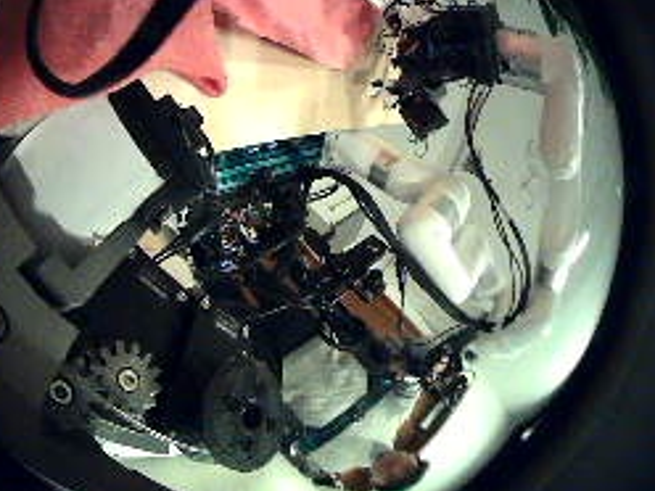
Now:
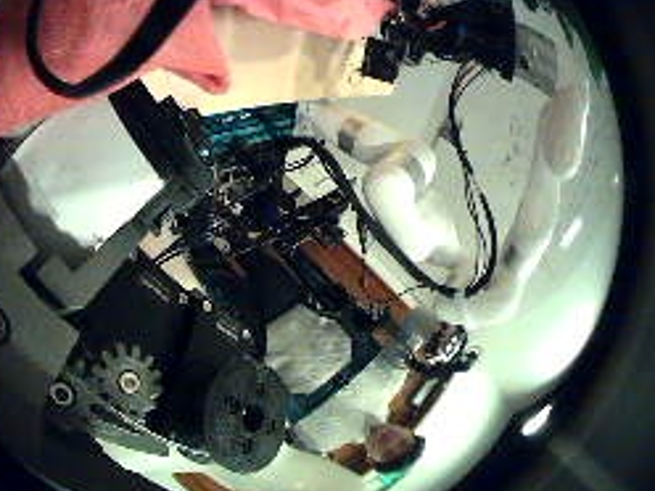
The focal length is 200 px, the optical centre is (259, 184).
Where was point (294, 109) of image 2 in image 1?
[321, 139]
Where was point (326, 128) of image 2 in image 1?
[355, 157]
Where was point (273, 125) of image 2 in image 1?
[298, 154]
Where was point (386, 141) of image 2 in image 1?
[422, 178]
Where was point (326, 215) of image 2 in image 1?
[366, 266]
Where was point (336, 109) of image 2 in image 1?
[365, 138]
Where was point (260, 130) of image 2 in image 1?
[282, 162]
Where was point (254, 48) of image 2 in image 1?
[288, 74]
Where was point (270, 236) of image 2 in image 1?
[307, 291]
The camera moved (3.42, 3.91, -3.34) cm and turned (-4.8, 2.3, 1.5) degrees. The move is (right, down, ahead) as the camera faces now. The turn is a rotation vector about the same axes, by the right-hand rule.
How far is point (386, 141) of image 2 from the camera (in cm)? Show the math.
Same point in image 1: (422, 178)
Lens distortion: too large to triangulate
Depth by eye ≈ 34.8 cm
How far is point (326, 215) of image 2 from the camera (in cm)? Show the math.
Same point in image 1: (366, 266)
Lens distortion: too large to triangulate
Depth by eye ≈ 27.0 cm
